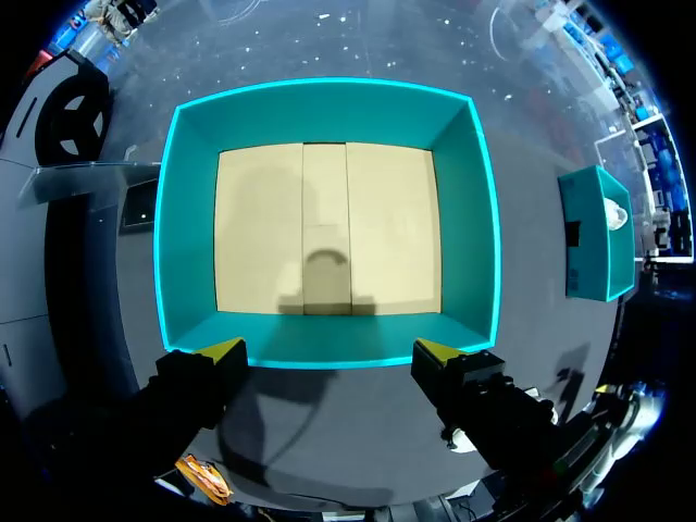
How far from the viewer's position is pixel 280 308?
1.077 ft

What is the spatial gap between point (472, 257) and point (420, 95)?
205 mm

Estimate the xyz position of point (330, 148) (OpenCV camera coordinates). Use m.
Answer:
(-0.013, -0.171, 0.327)

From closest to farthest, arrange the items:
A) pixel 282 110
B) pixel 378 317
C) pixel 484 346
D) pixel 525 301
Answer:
1. pixel 484 346
2. pixel 282 110
3. pixel 378 317
4. pixel 525 301

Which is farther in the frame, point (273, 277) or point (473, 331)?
point (273, 277)

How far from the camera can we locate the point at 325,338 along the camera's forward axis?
24.9 centimetres

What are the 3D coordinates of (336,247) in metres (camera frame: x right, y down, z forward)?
(-0.003, -0.017, 0.330)

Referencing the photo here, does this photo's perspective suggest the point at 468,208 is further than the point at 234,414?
No

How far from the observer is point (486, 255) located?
0.22 metres

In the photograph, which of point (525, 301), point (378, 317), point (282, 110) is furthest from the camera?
point (525, 301)

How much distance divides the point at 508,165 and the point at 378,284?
0.36 metres

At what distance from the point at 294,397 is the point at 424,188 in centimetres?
40.5

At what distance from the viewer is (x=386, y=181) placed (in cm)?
33.1

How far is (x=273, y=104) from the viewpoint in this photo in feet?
0.74

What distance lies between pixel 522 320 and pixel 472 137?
1.225 ft

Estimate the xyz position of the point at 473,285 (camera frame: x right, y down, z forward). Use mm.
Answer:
(165, 32, 247)

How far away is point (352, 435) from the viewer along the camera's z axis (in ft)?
1.11

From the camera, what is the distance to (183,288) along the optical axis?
0.24m

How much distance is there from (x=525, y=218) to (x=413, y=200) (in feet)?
0.86

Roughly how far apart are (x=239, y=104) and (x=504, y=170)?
46.4cm

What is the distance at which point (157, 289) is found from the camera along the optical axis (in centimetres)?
19.4

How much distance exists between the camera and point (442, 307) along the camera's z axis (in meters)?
0.33
